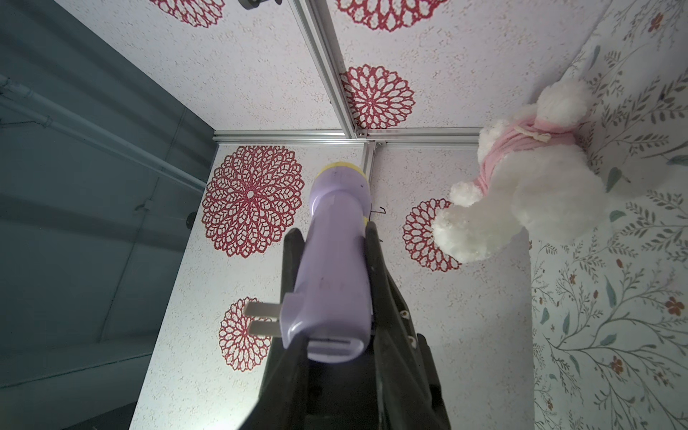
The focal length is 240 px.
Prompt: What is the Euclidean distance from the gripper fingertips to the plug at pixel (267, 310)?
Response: about 3.6cm

